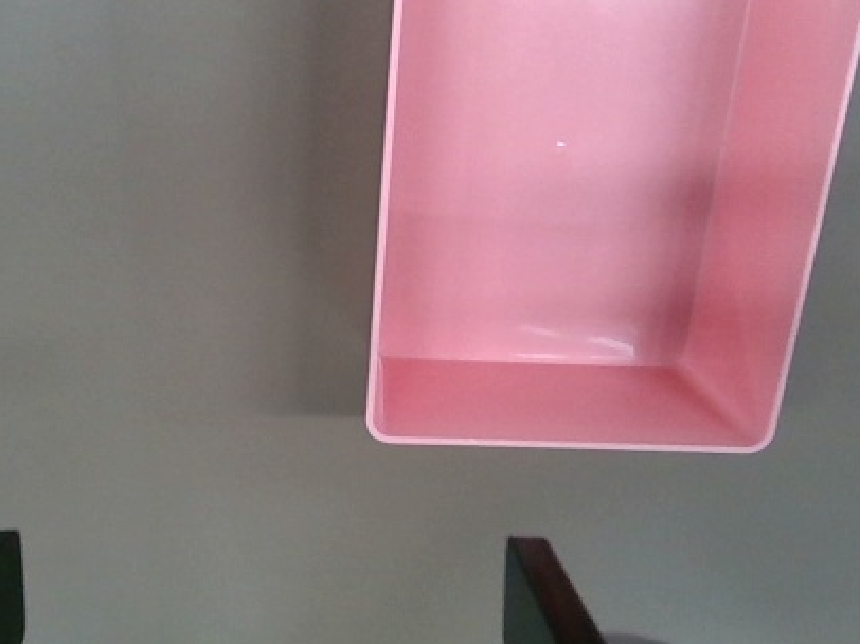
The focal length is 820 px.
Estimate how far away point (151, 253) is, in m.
0.545
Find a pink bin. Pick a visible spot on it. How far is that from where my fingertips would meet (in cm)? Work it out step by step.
Where the fingertips would meet: pixel (271, 551), depth ≈ 16.4 cm
Pink bin: pixel (628, 32), depth ≈ 51.1 cm
Ahead = object depth − fingertip depth = 51.1 − 16.4 = 34.7 cm
Right of the fingertips ≈ 20.0 cm
Down from the fingertips ≈ -19.8 cm
Total distance = √(ahead² + right² + down²) = √(34.7² + 20.0² + (-19.8)²) = 44.7 cm
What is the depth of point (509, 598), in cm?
14.1
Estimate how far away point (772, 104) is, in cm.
48.7
